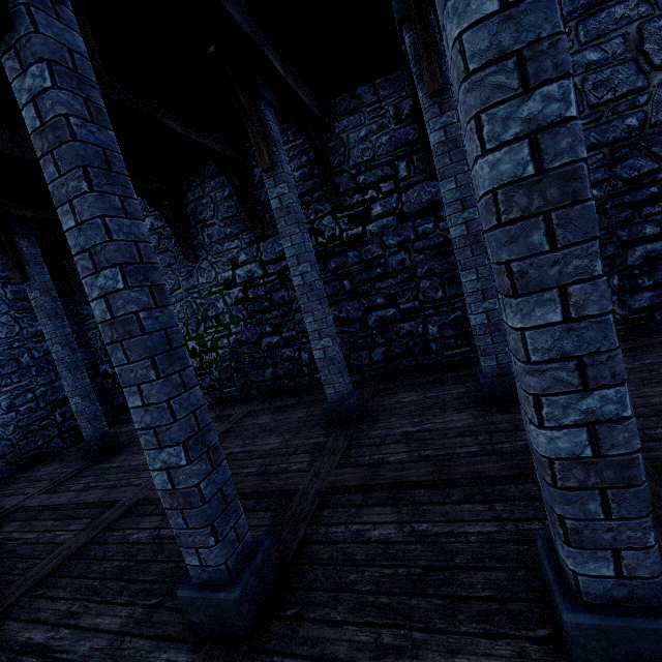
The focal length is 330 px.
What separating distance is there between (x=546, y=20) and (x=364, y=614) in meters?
3.28

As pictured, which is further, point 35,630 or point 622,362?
point 35,630

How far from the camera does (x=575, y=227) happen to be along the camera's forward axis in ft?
4.30

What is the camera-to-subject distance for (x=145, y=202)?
887 centimetres

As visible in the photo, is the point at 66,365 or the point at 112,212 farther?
the point at 66,365

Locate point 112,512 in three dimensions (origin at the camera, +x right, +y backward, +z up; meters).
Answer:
(-3.07, -4.65, -2.55)

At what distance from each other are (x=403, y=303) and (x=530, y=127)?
5.68m

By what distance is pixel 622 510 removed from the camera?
4.77 feet

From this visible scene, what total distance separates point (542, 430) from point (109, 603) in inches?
154

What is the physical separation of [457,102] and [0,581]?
6360 mm

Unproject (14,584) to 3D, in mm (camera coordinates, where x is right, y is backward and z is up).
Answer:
(-3470, -3635, -2789)

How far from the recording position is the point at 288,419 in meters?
6.45

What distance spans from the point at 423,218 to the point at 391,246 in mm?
836

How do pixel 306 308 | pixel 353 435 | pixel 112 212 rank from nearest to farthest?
pixel 112 212, pixel 353 435, pixel 306 308

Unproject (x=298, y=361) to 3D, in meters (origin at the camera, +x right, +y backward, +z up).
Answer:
(-0.80, -8.09, -0.75)

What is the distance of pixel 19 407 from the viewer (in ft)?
28.1

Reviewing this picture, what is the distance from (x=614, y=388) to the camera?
4.52ft

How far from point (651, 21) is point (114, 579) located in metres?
10.5

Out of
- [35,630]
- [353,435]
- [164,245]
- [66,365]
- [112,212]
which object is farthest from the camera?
[164,245]

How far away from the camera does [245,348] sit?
881 centimetres

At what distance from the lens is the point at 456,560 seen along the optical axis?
246 centimetres

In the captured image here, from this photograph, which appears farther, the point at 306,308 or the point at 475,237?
the point at 306,308

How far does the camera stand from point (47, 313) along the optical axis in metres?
7.16
